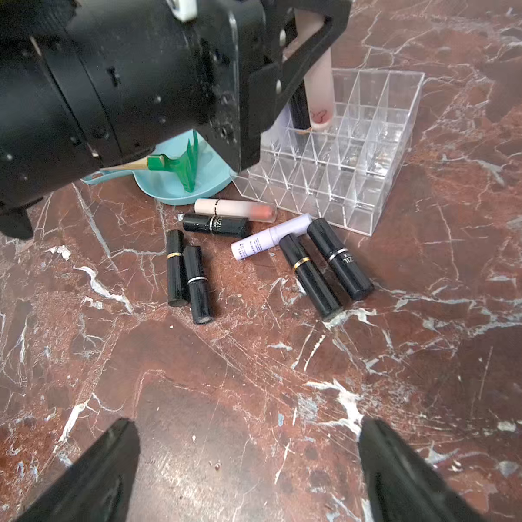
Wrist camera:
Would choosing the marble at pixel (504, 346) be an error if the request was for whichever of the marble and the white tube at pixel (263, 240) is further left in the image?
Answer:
yes
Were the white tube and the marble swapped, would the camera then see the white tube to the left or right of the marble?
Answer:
right
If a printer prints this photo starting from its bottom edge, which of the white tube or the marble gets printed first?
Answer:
the marble
